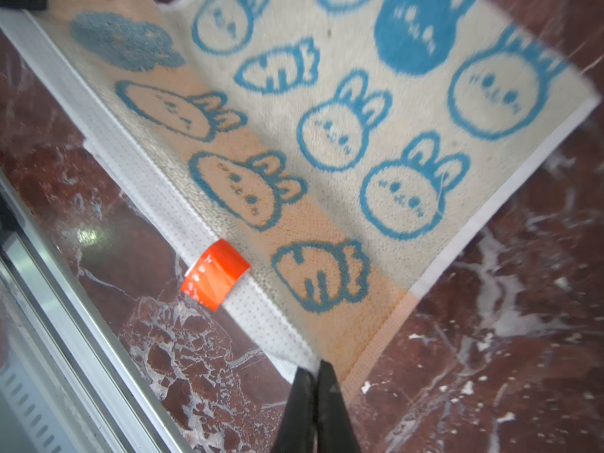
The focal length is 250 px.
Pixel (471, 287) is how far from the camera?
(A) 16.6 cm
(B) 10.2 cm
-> (A)
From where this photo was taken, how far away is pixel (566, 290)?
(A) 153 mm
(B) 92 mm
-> (A)
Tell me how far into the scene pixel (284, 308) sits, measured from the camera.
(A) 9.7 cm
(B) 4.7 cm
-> (A)
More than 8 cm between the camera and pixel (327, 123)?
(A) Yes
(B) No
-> (A)
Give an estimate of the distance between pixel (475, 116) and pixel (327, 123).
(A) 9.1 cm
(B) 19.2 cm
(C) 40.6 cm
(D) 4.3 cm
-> (A)
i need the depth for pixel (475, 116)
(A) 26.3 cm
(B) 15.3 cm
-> (B)
